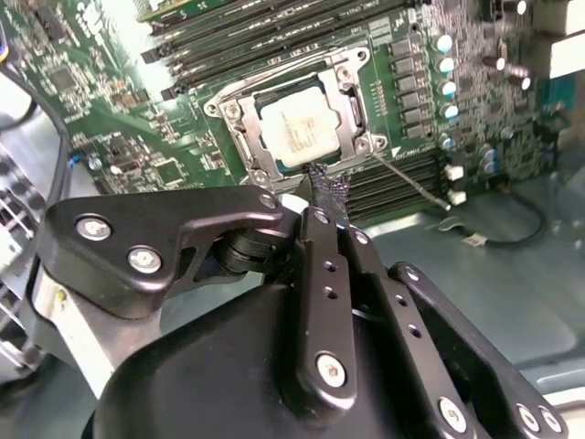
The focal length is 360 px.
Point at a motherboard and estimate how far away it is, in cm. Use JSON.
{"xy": [175, 93], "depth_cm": 21.5}
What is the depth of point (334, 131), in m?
0.22
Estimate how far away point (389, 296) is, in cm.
9.2
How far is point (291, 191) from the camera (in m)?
0.25
